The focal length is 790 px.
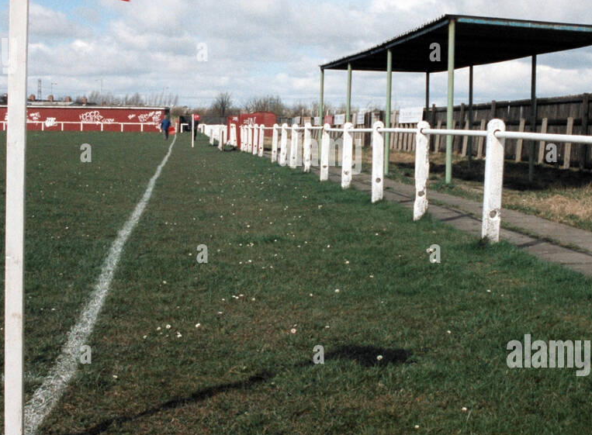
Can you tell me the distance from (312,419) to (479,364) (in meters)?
1.19

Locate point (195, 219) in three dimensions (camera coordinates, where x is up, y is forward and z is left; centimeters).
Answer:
(-2, 1059, 133)

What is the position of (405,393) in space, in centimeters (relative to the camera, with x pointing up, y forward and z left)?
(-86, 391, -54)

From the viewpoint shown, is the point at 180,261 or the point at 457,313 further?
the point at 180,261

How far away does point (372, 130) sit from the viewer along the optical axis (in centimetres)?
1269

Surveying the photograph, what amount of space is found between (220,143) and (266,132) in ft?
43.9

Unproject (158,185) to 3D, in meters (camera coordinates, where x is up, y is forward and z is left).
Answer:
(0.63, 15.83, 2.72)

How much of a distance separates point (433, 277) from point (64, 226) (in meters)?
4.95

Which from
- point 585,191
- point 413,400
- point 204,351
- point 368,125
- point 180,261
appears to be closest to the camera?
point 413,400

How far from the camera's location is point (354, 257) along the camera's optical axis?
7.69 meters

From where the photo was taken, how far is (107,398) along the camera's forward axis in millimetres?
3901

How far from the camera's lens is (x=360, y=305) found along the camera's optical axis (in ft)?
18.8

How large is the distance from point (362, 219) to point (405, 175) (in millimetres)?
9503

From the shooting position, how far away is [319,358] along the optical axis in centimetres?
444

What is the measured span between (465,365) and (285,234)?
4.98 metres

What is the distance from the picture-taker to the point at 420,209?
10310 millimetres

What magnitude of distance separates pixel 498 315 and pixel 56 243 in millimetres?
4912

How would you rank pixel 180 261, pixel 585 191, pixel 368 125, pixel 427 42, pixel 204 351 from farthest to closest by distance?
pixel 368 125 > pixel 427 42 > pixel 585 191 > pixel 180 261 > pixel 204 351

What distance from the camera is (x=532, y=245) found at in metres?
8.31

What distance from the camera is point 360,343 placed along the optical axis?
4781 millimetres

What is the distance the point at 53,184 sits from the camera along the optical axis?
15398 millimetres

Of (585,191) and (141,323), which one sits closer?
(141,323)

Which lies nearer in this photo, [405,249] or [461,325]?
[461,325]
